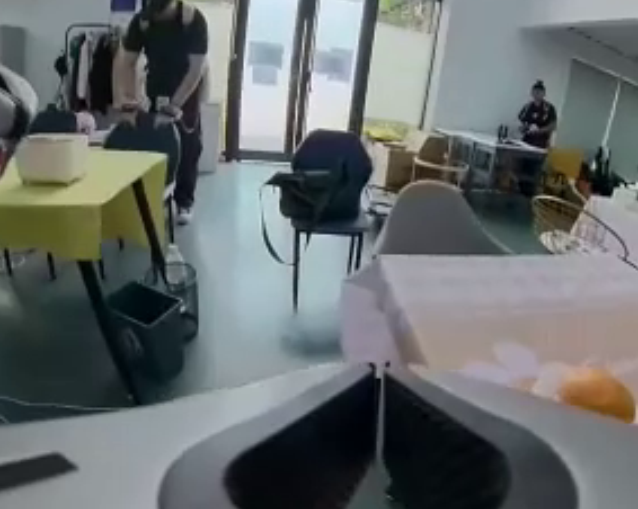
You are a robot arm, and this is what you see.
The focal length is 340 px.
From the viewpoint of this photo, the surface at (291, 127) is 4.21 m away.
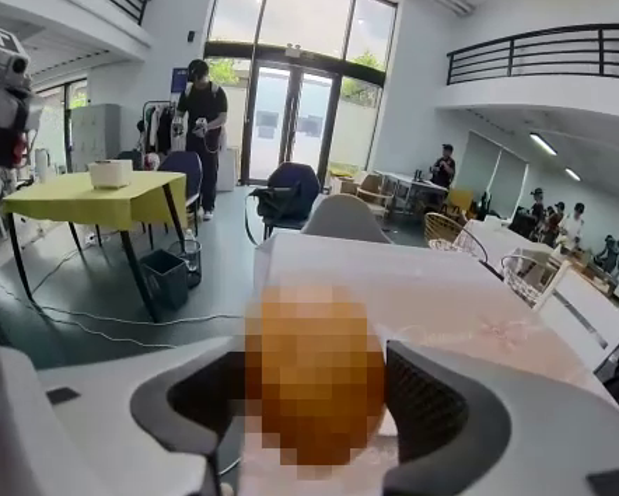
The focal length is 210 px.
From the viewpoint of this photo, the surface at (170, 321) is 1.13 m away.
